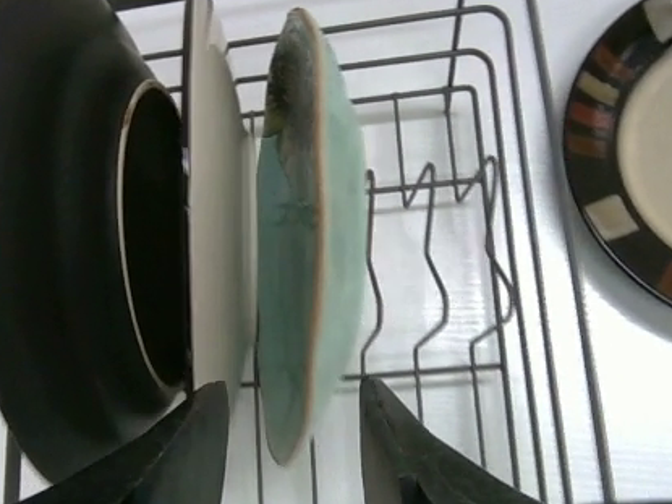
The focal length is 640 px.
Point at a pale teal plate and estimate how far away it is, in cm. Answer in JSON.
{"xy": [316, 245], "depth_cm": 20.3}
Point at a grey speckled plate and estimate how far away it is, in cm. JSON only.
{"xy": [219, 196], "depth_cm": 22.4}
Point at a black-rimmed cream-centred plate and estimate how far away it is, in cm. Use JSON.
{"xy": [54, 294], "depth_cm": 19.8}
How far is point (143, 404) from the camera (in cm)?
24.0
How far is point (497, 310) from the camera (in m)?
0.371
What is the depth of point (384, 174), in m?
0.405
